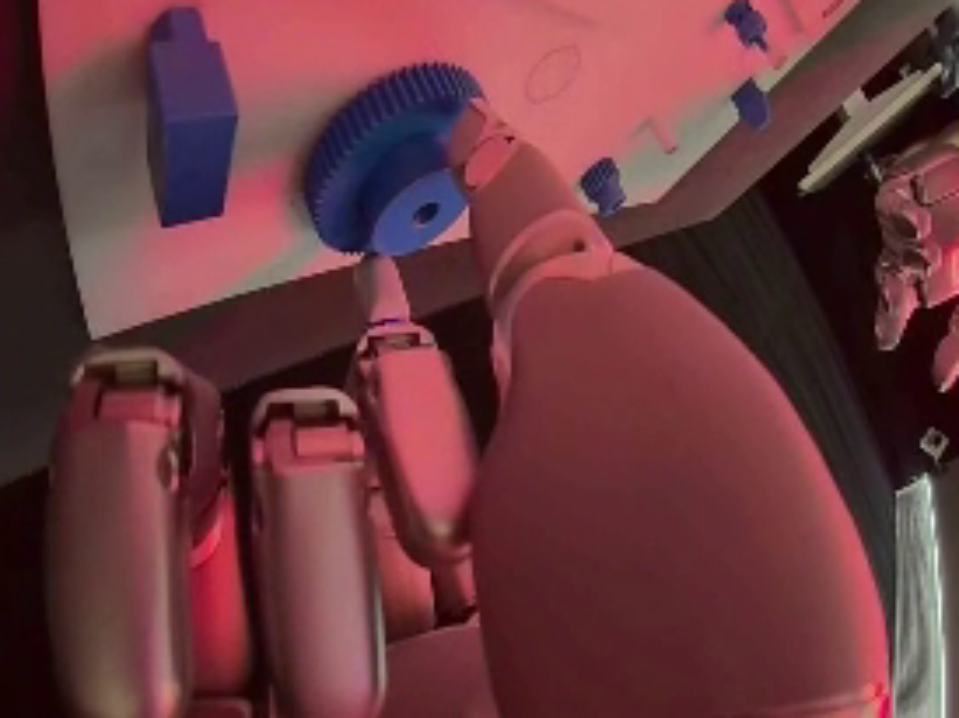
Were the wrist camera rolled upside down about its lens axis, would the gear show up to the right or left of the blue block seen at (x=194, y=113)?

Left.

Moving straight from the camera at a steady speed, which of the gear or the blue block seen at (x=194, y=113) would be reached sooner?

The blue block.

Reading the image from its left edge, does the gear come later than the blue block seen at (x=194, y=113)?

Yes.

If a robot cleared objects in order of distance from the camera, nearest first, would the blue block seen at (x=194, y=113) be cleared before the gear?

Yes.

